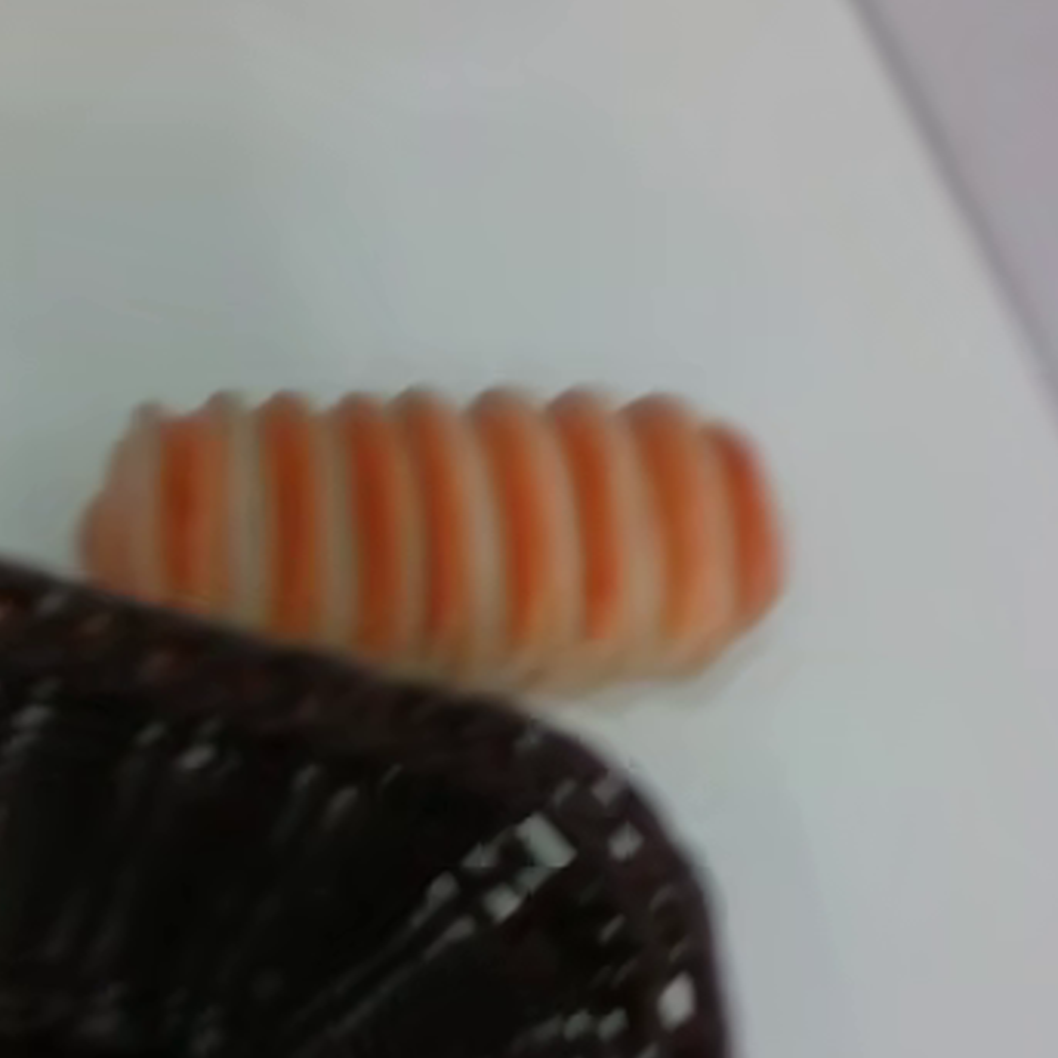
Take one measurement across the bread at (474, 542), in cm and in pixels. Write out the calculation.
True size ≈ 14.4 cm
Endpoints: (81, 542), (778, 542)
Size in pixels = 778 − 81 = 697 px
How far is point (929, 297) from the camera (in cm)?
49.7
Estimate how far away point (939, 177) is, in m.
0.520
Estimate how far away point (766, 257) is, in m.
0.481
